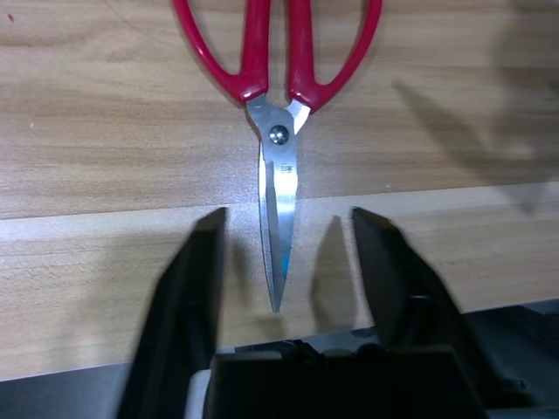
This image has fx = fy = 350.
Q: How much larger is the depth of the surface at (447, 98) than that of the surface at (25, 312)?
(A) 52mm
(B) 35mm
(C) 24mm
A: (B)
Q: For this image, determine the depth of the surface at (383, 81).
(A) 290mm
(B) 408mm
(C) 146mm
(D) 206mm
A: (C)
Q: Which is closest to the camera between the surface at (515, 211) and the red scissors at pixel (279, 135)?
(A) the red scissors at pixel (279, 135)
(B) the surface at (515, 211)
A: (A)
